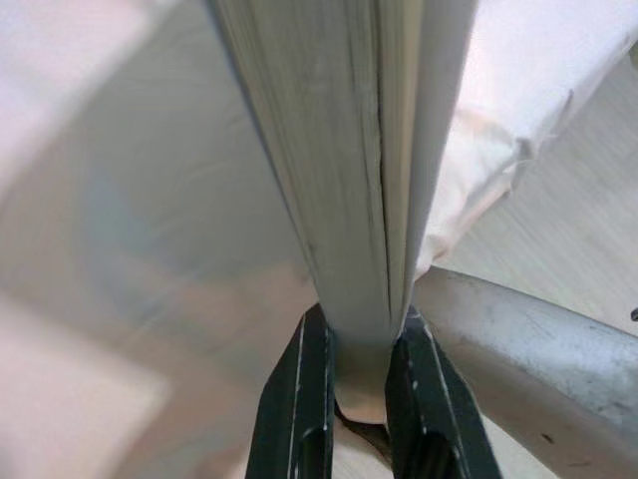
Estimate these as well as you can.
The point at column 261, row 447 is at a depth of 6.5 centimetres.
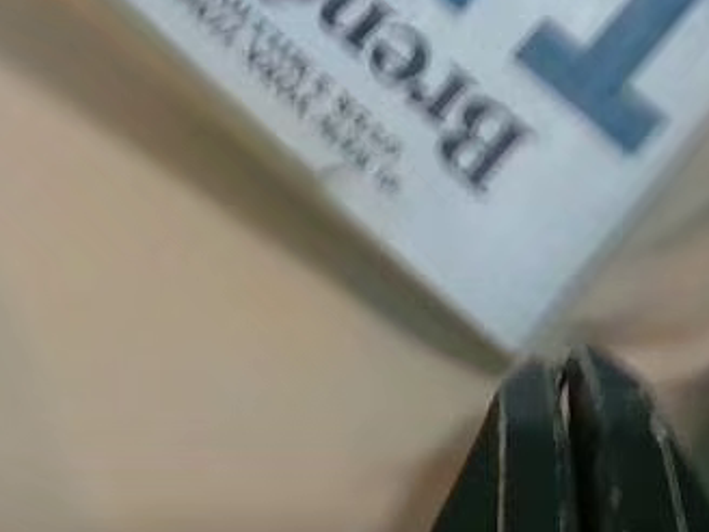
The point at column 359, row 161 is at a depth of 11.7 centimetres.
